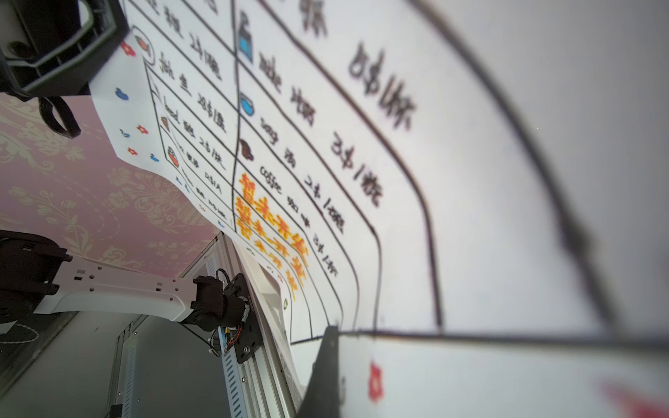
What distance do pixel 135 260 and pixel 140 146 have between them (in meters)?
0.748

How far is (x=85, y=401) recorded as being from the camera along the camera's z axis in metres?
0.764

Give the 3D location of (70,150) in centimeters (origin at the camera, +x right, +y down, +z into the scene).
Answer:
(-57.8, -11.2, 51.3)

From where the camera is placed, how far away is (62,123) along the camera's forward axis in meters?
0.170

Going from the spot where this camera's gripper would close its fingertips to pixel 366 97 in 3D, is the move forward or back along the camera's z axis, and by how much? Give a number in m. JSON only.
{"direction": "back", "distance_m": 0.049}

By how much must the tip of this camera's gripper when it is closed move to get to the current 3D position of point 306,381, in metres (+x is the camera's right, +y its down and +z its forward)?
(-0.016, 0.039, 0.033)

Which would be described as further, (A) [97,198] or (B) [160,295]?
(A) [97,198]

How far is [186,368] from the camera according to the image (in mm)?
602

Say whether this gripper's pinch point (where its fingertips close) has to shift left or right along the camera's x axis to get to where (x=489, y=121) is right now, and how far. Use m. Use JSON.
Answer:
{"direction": "right", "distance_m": 0.023}

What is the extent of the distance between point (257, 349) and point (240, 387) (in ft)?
0.235

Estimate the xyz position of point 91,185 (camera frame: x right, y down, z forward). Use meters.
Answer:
(-0.585, -0.045, 0.563)

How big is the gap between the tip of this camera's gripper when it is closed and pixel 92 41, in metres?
0.170

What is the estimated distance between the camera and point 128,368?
73.2 cm

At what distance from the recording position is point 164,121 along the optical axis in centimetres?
13.2

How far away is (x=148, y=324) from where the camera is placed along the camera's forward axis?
0.781 metres

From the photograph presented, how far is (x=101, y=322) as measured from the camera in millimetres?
833

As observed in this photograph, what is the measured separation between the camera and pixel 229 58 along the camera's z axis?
79 mm

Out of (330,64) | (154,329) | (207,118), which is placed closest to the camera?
(330,64)

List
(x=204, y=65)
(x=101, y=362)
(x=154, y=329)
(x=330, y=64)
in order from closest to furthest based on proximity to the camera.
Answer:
(x=330, y=64) → (x=204, y=65) → (x=154, y=329) → (x=101, y=362)

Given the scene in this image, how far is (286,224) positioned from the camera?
0.128 meters

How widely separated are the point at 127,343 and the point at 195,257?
1.163ft

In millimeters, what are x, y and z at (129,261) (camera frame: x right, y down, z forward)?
(-614, 157, 701)

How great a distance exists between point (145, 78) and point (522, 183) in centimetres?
16.1

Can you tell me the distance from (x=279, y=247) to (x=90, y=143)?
0.652 metres

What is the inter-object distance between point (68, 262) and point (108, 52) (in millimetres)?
395

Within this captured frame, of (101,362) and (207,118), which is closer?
(207,118)

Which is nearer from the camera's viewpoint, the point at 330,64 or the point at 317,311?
the point at 330,64
